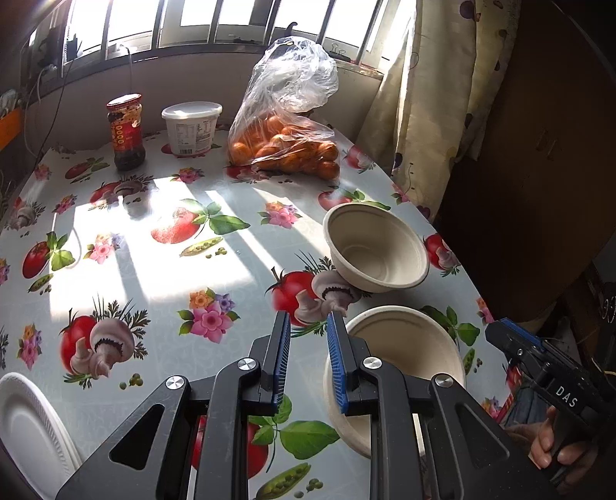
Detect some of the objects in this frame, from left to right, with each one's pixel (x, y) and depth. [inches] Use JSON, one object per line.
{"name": "glass sauce jar", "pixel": [137, 105], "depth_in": 10.2}
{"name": "white plastic tub", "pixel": [191, 126], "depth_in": 13.1}
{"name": "plastic bag of oranges", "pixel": [295, 75], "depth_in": 10.9}
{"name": "beige paper bowl", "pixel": [371, 248], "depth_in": 12.2}
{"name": "beige paper bowl", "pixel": [406, 338], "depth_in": 7.9}

